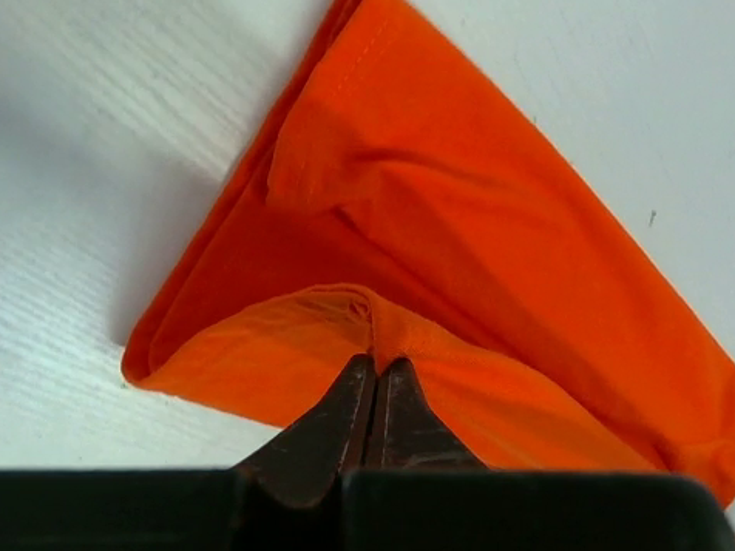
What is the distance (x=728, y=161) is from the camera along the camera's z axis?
0.386 meters

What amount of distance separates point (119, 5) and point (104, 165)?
50 millimetres

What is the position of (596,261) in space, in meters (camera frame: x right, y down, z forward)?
(0.134, -0.008, 0.346)

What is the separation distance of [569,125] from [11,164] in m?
0.242

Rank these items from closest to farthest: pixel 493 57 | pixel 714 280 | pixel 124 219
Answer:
1. pixel 124 219
2. pixel 493 57
3. pixel 714 280

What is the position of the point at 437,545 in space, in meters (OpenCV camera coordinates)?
(0.004, 0.014, 0.030)

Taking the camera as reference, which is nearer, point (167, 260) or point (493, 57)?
point (167, 260)

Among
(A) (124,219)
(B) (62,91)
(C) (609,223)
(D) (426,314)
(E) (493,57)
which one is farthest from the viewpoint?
(C) (609,223)

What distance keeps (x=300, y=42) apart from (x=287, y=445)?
0.576 ft

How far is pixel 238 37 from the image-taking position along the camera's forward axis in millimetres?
214

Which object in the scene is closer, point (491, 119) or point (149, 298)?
point (149, 298)

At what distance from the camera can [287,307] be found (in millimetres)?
229

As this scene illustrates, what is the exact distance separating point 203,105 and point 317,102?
4.1 centimetres

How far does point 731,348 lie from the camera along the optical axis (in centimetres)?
48.2

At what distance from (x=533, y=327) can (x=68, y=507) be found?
0.321m

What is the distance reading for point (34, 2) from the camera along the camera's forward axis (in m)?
0.184

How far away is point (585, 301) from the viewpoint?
35.4 cm

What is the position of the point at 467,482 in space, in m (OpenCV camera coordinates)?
(0.005, 0.011, 0.032)

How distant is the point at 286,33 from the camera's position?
0.222 m

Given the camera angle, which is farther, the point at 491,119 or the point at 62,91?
the point at 491,119

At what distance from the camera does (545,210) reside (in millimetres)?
310

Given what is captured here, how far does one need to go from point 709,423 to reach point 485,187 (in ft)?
1.110

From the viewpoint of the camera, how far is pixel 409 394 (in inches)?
4.40
